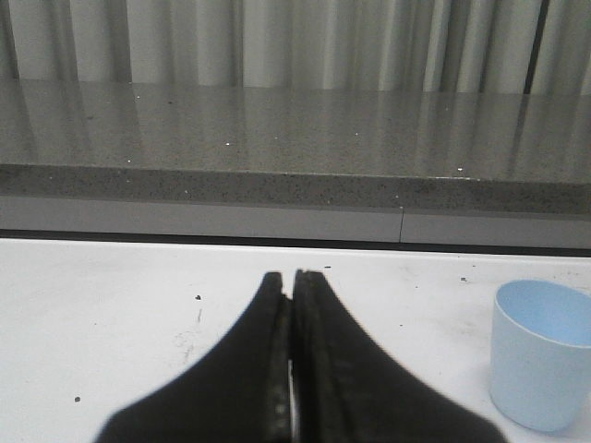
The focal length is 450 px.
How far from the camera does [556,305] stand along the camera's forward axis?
337 mm

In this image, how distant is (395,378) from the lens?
0.070 metres

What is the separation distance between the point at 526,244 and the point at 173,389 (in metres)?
0.562

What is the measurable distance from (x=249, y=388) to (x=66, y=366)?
1.165 feet

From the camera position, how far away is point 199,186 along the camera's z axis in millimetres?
527

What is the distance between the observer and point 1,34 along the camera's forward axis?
1.106m

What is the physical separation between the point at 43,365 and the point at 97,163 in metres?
0.247

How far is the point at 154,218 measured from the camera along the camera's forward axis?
55.0 cm

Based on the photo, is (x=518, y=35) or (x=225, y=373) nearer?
(x=225, y=373)

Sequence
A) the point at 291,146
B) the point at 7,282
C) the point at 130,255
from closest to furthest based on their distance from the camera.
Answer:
the point at 7,282 → the point at 130,255 → the point at 291,146

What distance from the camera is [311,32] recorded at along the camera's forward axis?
1094mm

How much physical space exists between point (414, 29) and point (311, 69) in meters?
0.260

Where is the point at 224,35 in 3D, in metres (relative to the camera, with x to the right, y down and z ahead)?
(-0.174, -0.403, 1.107)

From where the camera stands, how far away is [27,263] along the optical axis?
0.501 metres

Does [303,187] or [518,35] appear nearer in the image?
[303,187]

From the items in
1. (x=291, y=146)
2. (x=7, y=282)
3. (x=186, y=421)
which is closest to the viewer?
(x=186, y=421)

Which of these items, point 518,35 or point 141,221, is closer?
point 141,221

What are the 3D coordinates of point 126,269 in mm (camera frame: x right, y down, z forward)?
(-184, 74, 495)

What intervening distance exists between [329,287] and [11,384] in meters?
0.341

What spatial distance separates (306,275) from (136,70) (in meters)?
1.136

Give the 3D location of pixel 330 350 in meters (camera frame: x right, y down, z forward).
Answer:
(0.006, 0.026, 0.078)

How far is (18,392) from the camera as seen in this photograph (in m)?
0.333

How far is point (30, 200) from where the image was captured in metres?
0.545
